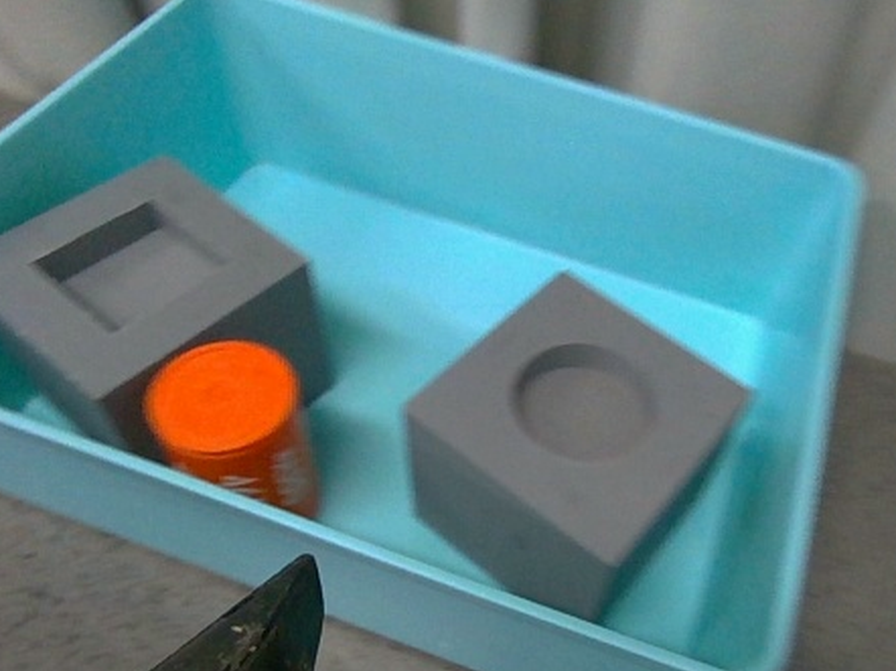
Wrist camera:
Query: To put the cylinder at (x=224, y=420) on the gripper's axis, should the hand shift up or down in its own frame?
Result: down
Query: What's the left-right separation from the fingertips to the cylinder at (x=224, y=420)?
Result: left: 120 millimetres
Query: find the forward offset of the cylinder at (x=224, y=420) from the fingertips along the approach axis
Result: around 143 millimetres
